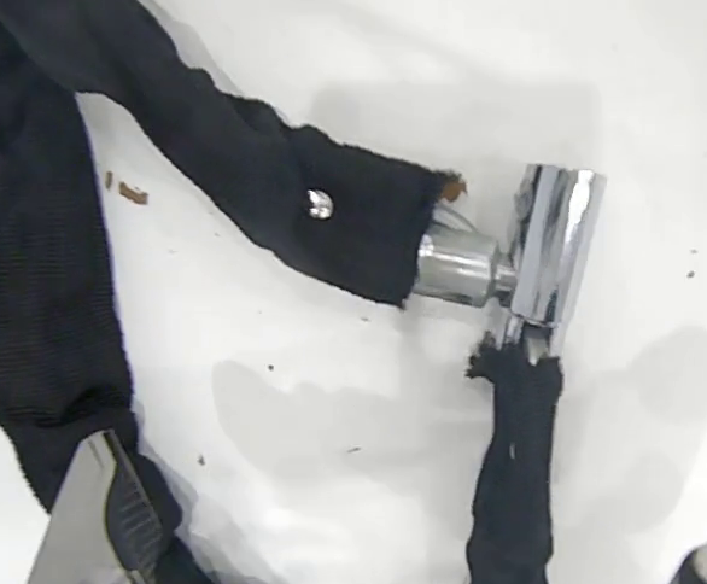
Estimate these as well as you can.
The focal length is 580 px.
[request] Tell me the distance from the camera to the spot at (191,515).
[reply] The depth of the spot at (191,515) is 17.9 cm.
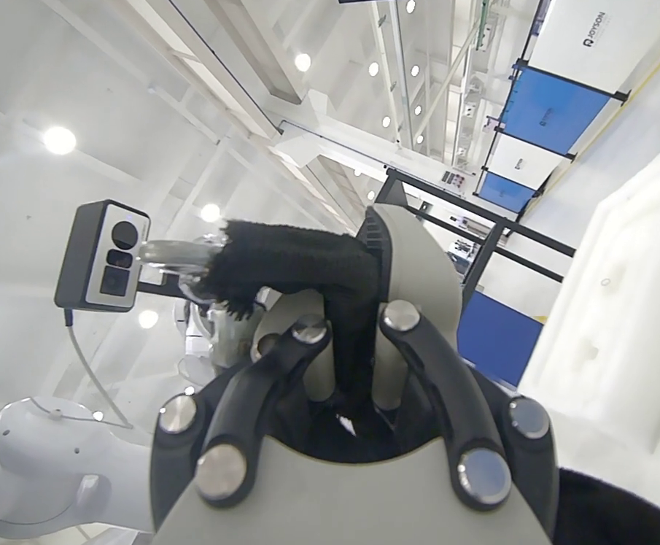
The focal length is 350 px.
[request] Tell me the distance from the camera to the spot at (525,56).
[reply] The depth of the spot at (525,56) is 323.1 cm.
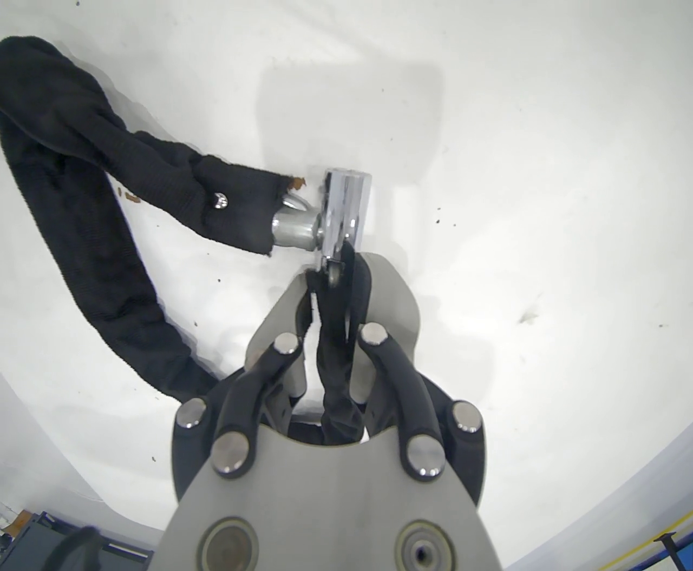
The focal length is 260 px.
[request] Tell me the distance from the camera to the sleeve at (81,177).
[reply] The depth of the sleeve at (81,177) is 11.0 cm.
